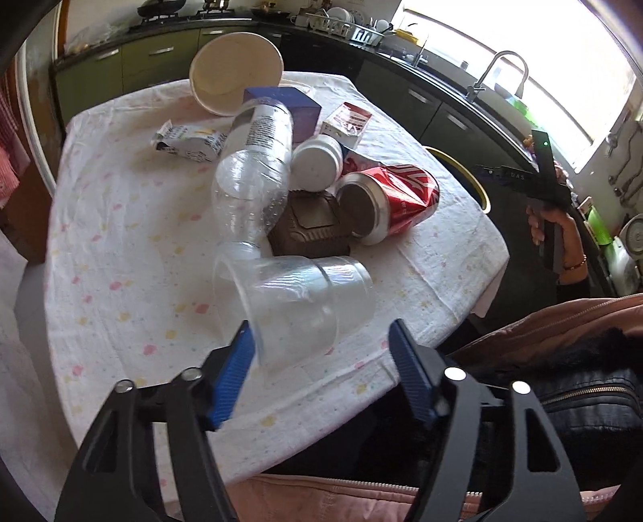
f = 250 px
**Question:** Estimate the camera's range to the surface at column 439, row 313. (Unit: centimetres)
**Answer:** 24.6

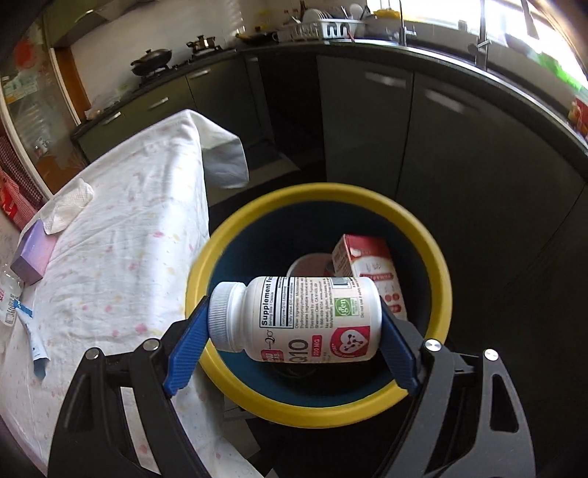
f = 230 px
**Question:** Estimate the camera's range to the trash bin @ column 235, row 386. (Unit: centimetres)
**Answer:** 13.3

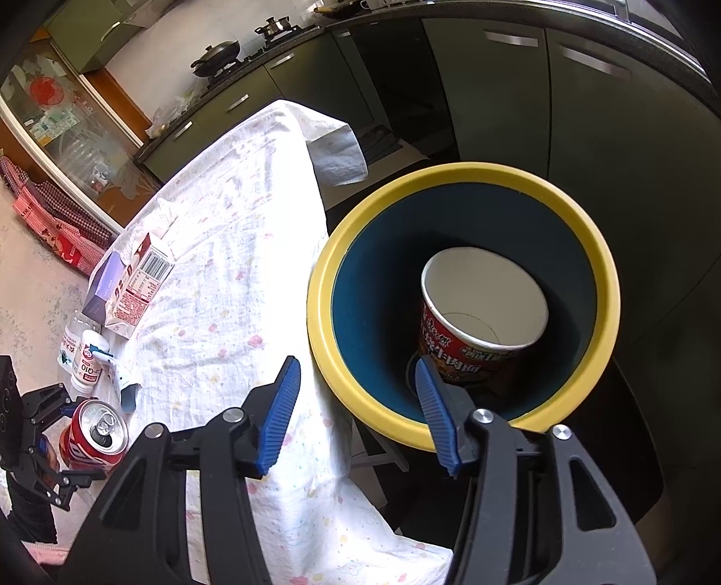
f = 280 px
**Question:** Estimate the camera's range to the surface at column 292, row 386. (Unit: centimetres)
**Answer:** 10.6

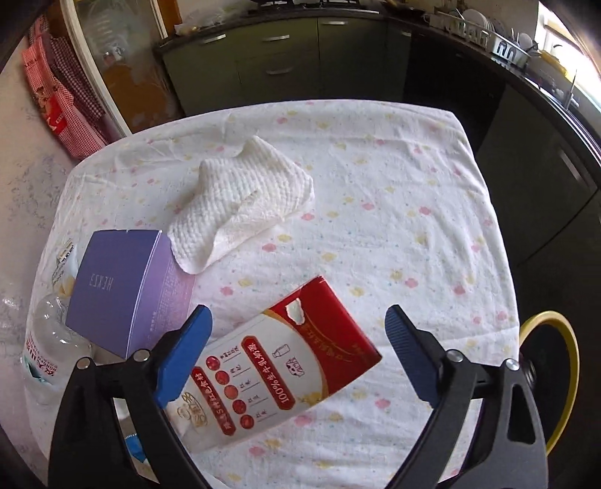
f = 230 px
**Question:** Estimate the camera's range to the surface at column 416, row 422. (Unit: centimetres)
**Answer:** 9.6

